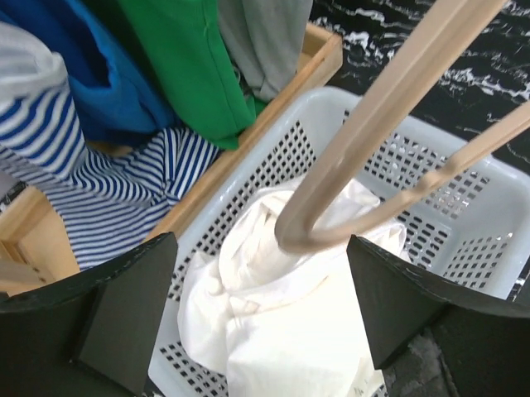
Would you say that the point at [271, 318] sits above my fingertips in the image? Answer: no
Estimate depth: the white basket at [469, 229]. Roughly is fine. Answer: around 348 mm
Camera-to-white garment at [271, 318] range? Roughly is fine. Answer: around 286 mm
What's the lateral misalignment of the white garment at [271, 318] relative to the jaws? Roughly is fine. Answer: right by 6 mm
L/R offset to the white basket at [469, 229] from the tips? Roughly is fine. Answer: right by 223 mm
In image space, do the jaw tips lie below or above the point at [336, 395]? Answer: above
